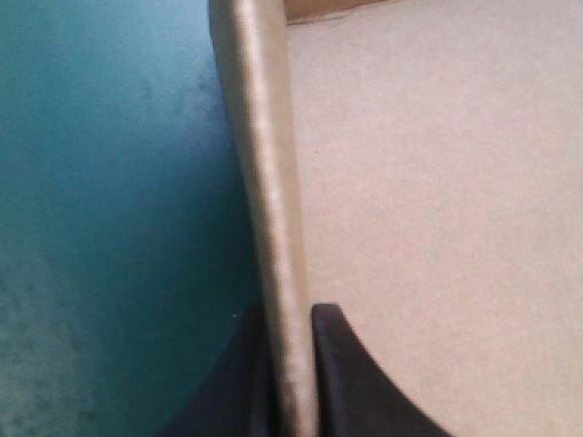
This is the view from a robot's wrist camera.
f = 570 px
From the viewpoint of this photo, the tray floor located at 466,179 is 190 mm away.
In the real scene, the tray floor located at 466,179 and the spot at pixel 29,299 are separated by 147 mm, point to point.
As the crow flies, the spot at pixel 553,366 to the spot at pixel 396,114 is 104 mm.
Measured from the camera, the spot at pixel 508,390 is 200 mm away.
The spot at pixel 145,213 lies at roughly 183 mm from the camera.
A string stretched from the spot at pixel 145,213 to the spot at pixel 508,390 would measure 137 mm.
